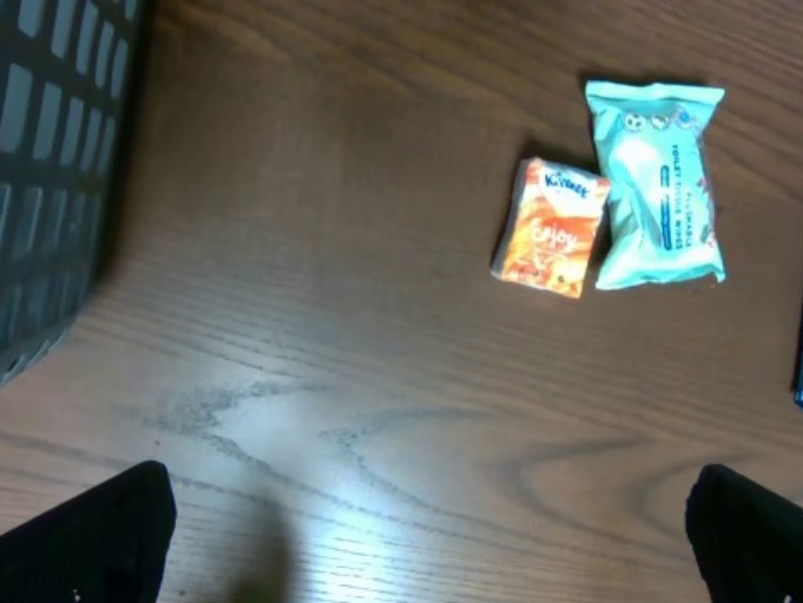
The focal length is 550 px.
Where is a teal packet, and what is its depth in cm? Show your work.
Position in the image: (651, 118)
Edges: (654, 84), (656, 281)
Size in the image = sqrt((656 - 654)^2 + (281 - 84)^2) = 197 px
Real size: about 11.8 cm
Depth = focal length * real size / size in the image = 550 * 11.8 / 197 = 32.9 cm
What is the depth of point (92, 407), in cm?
31.4
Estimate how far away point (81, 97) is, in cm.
21.0
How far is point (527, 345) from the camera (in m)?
0.35
